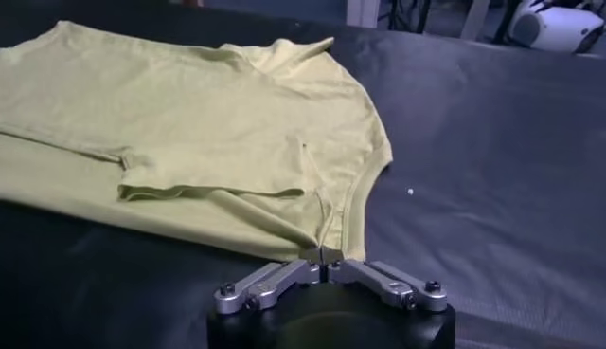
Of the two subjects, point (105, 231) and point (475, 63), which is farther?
point (475, 63)

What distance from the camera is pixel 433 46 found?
0.51 meters

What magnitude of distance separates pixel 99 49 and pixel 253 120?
32.2 centimetres

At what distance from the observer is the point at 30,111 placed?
382mm

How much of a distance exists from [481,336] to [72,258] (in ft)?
1.04

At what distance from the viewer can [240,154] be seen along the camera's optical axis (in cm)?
33.1

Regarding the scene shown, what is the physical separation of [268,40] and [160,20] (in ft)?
0.74

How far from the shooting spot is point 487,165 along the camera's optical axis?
0.33m

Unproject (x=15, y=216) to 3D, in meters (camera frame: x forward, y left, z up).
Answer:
(0.281, 0.262, -0.033)

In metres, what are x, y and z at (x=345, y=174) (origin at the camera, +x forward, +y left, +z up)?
(0.313, -0.041, 0.005)

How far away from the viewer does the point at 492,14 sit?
8.852 ft

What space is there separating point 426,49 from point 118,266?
515mm

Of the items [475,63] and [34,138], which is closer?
[34,138]

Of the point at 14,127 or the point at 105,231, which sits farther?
the point at 14,127

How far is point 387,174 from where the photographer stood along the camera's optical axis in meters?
0.32

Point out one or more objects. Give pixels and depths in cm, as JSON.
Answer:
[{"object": "shirt", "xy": [208, 133], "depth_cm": 35.4}]

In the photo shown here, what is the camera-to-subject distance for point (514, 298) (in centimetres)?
23.1

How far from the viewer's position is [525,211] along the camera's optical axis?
286 millimetres
